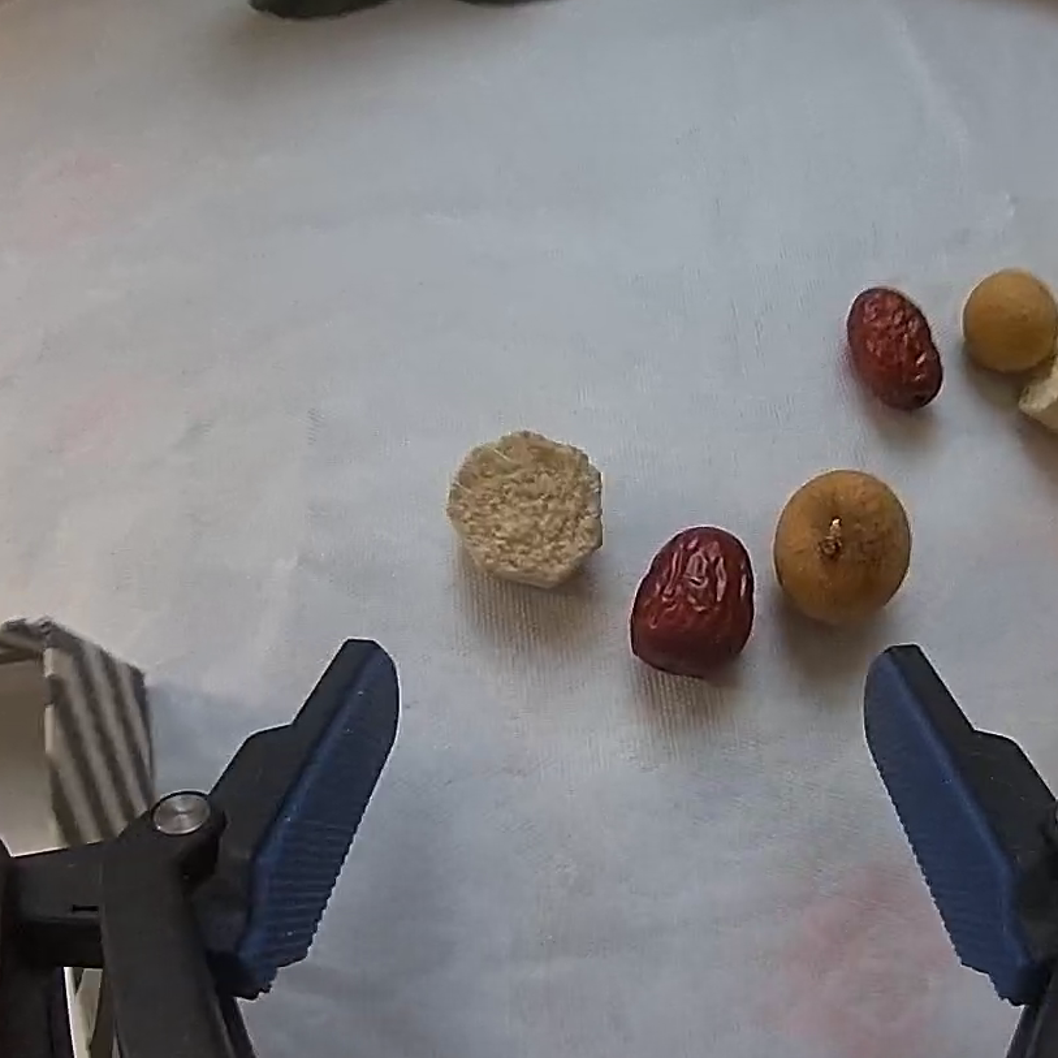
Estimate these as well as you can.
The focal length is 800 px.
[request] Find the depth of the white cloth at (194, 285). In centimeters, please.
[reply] around 18.1 cm
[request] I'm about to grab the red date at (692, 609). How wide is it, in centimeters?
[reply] around 2.1 cm
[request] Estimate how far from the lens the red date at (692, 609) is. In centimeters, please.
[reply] around 13.4 cm
